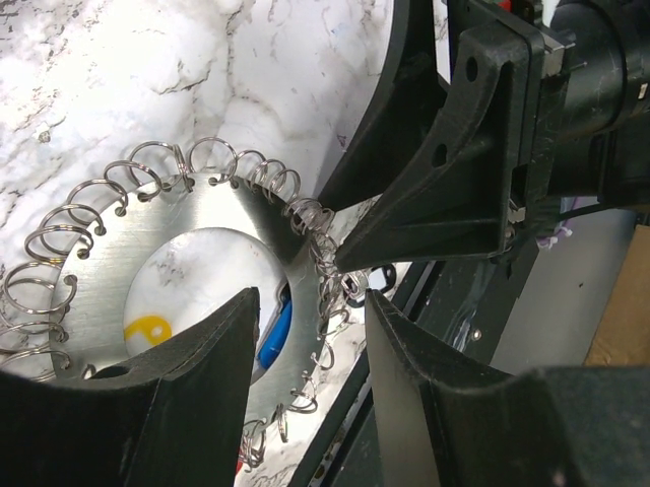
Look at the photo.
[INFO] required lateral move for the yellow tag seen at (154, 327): left
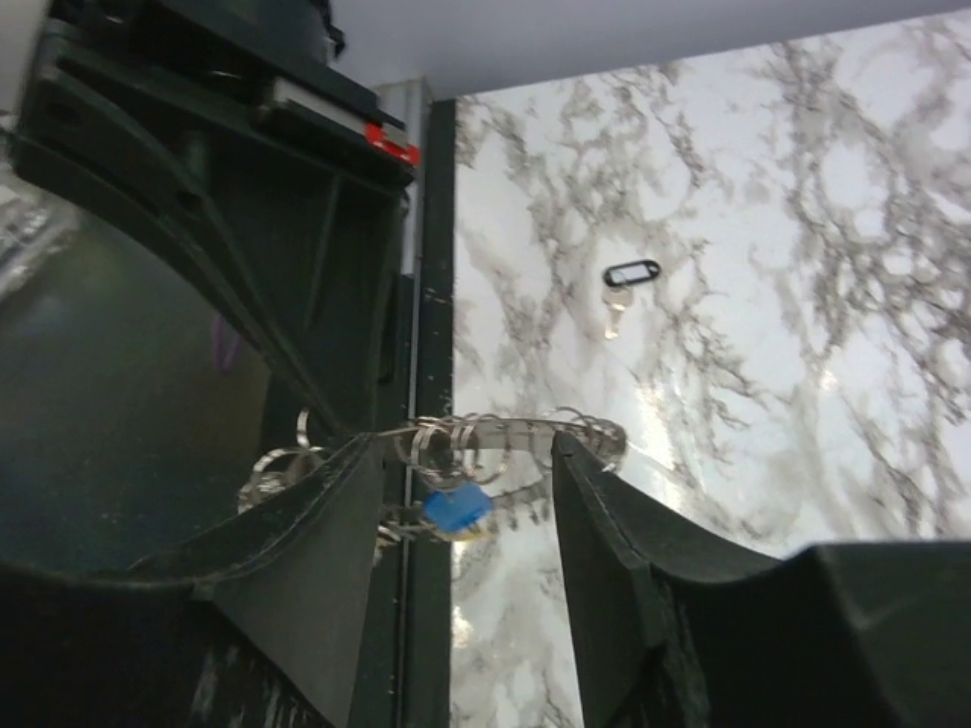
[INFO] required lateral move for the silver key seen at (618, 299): right
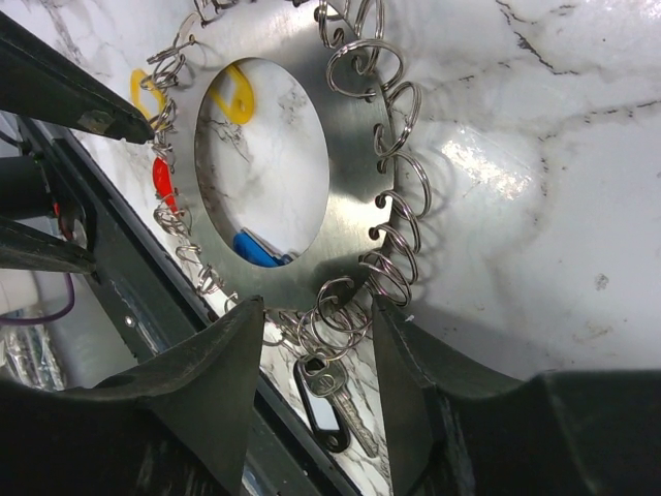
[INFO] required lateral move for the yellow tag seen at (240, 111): left
